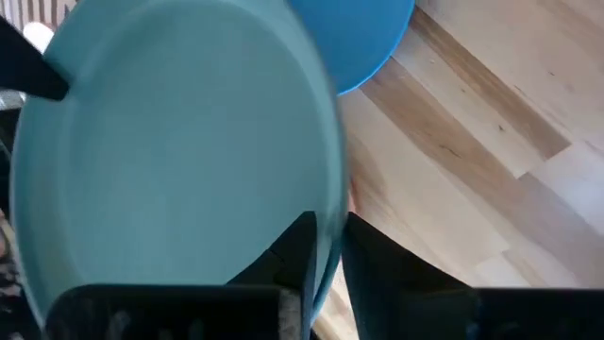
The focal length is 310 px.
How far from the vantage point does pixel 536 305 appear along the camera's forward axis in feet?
0.119

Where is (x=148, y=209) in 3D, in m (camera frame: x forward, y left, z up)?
(0.160, 0.082, -0.019)

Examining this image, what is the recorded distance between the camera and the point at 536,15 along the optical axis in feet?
0.713

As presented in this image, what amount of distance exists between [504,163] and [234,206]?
0.771 feet

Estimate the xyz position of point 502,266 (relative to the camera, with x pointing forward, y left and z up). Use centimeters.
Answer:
(28.2, -18.5, -8.8)

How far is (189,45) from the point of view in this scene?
145mm

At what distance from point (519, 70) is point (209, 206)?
247 millimetres

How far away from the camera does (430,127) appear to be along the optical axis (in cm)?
28.4

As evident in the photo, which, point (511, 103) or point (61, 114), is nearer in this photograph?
point (61, 114)

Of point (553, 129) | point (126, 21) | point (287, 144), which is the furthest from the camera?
point (553, 129)

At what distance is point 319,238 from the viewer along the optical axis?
0.334 feet

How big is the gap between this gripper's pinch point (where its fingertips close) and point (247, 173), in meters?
0.046

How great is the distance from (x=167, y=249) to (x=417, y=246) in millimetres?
262

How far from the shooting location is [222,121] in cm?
14.0

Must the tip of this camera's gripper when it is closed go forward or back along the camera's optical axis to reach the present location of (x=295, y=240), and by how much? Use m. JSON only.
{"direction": "back", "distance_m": 0.029}

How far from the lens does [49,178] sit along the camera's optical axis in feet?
0.554

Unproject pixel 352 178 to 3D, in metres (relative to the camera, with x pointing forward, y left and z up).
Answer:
(0.352, -0.056, -0.006)

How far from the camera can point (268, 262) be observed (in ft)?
0.222

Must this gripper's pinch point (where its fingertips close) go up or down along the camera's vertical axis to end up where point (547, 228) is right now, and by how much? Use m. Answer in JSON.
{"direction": "down", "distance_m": 0.027}

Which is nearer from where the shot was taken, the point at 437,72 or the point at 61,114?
the point at 61,114

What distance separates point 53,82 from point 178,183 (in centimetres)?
8.6

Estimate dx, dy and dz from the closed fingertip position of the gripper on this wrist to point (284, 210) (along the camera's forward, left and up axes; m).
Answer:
(0.013, 0.018, 0.004)

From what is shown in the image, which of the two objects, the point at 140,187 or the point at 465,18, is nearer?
the point at 140,187

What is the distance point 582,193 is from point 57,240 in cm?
35.7

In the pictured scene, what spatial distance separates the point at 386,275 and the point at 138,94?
156 millimetres

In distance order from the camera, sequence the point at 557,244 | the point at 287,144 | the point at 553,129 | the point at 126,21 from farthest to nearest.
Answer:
the point at 557,244, the point at 553,129, the point at 126,21, the point at 287,144

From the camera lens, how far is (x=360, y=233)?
0.285ft
